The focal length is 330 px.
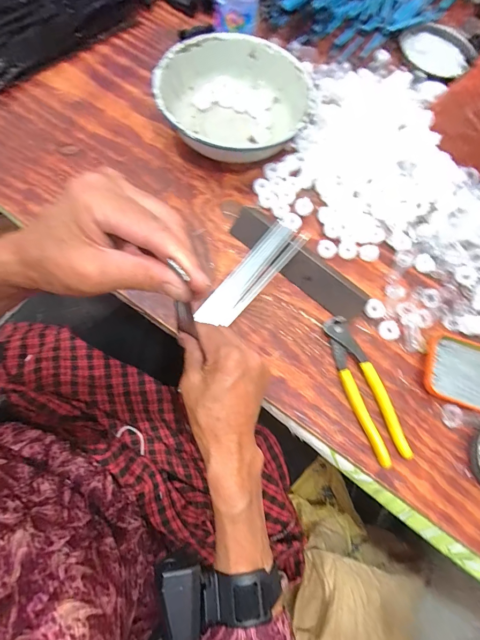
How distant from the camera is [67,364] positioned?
482 millimetres

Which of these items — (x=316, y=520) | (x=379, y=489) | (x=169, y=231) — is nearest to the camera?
(x=169, y=231)

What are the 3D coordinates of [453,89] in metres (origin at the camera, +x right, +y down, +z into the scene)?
(0.303, -0.327, 0.475)

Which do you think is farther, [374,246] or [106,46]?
[106,46]

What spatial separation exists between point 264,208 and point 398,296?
208mm

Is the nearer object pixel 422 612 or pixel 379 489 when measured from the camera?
pixel 379 489

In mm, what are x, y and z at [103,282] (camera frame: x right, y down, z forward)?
(-84, -23, 205)

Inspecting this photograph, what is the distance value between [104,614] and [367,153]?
21.88 inches

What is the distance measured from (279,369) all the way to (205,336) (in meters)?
0.11

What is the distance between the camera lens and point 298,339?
39.6 centimetres

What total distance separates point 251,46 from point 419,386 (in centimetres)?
52.3

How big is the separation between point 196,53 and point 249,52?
7.8 cm

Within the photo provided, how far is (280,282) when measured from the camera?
425 millimetres

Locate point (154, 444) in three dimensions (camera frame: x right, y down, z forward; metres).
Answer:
(-0.116, 0.169, 0.456)

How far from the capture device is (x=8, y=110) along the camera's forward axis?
47.4cm

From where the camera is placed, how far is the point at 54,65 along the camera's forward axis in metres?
0.51

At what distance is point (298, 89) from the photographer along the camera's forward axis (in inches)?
19.28

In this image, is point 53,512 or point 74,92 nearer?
point 53,512

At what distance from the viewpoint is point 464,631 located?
71.1cm

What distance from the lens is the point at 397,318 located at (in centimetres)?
41.2

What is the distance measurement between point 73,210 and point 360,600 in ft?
2.67

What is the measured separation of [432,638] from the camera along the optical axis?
74.0 cm

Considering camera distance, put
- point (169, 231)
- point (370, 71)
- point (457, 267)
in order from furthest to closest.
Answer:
1. point (370, 71)
2. point (457, 267)
3. point (169, 231)
